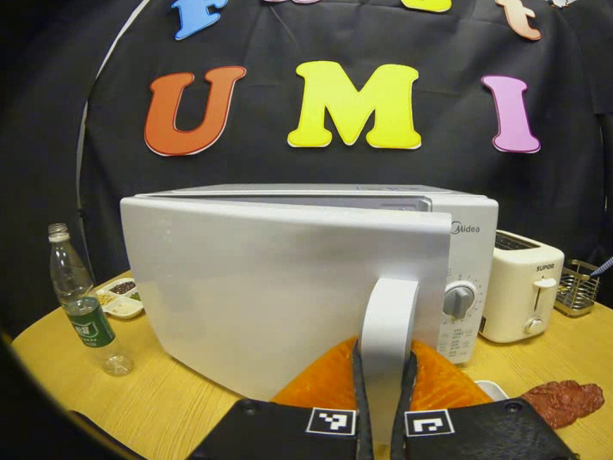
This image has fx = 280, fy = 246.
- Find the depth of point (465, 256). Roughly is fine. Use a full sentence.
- The distance from the camera to point (465, 256) is 22 cm.
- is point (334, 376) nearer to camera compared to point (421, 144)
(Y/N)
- Y
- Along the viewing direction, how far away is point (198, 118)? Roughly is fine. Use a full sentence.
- Seen from the camera, point (198, 118) lies at a depth of 65 cm.
